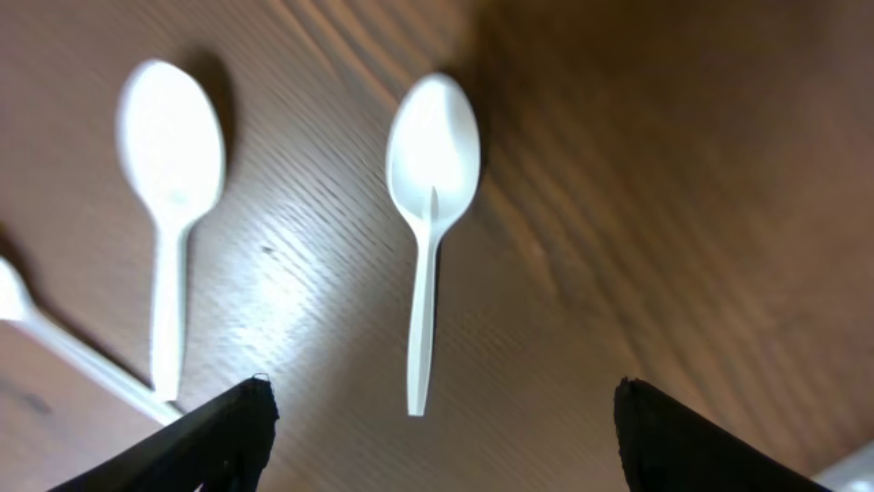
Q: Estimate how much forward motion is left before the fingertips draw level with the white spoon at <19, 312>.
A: Approx. 9.9 centimetres.
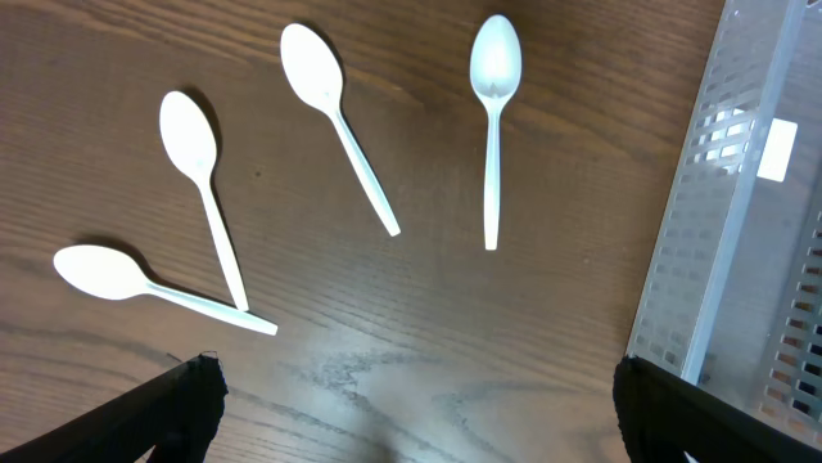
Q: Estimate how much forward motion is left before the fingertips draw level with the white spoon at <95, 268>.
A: Approx. 19.5 centimetres.
